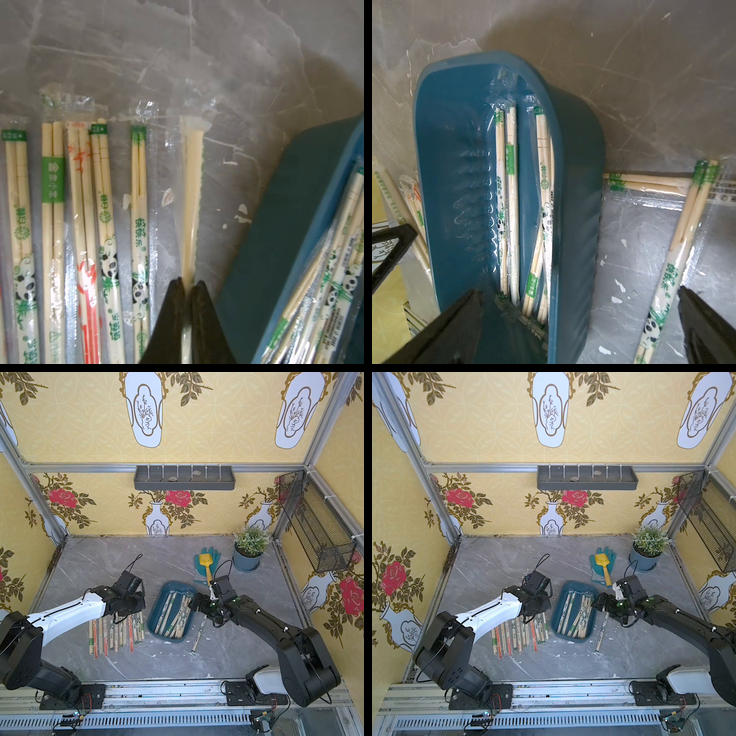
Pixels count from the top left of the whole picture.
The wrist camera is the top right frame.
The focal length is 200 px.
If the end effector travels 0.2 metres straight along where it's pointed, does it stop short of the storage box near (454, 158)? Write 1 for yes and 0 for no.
0
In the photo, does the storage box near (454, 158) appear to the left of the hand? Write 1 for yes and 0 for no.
1
